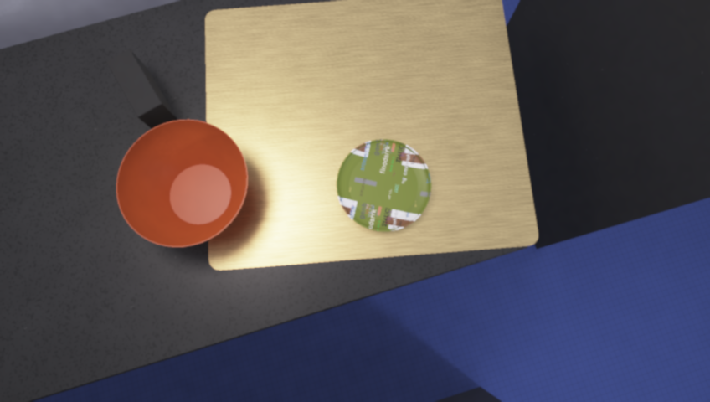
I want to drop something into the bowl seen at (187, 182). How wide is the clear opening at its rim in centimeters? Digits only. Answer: 18.2
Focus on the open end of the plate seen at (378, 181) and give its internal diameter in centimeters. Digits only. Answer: 14.3
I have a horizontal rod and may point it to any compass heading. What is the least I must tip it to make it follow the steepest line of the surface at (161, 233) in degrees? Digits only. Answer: 62
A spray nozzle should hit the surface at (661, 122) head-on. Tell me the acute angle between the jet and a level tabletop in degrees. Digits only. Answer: 0
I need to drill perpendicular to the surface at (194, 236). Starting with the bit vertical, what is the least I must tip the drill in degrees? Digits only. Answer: 59
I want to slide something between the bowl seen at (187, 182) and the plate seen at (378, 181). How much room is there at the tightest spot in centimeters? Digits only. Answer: 13.7
